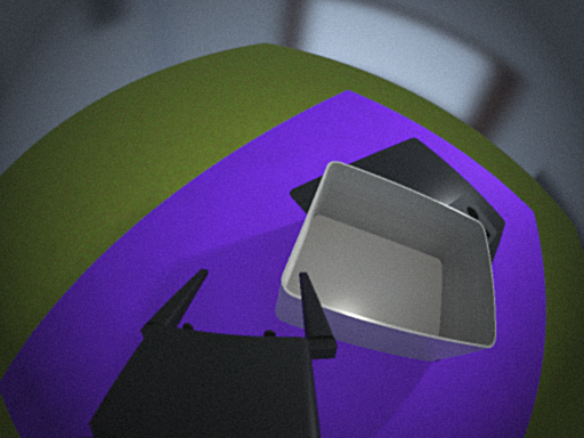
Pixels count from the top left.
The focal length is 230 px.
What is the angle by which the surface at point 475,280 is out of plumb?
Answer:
0 degrees.
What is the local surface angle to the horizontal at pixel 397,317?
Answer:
0 degrees.
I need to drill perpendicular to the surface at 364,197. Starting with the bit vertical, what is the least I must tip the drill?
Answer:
90 degrees.
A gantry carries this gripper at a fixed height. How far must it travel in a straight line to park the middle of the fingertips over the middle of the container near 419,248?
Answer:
17 centimeters.
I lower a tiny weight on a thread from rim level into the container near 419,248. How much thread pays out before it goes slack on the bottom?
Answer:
11 centimeters.
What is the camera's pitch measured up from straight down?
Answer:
37 degrees.
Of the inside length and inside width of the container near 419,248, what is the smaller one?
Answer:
17 centimeters.
